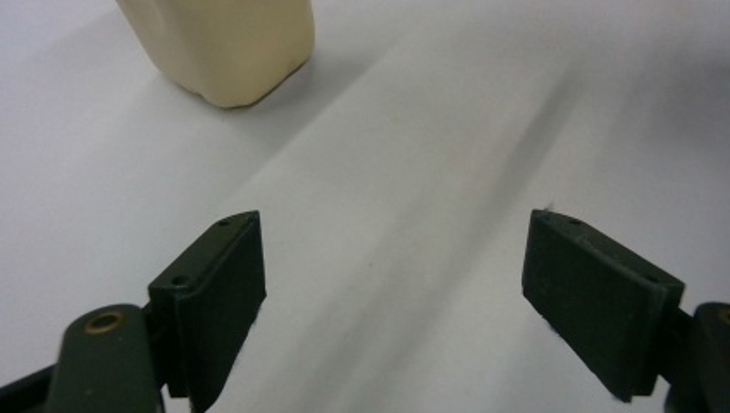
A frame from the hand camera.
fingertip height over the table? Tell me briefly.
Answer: The drop is 6.7 centimetres.
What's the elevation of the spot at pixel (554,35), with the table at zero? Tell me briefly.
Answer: Its height is 0.0 centimetres.
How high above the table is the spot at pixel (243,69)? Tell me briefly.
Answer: It's 3.4 centimetres up.
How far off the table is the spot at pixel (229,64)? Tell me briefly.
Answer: It's 4.0 centimetres up.
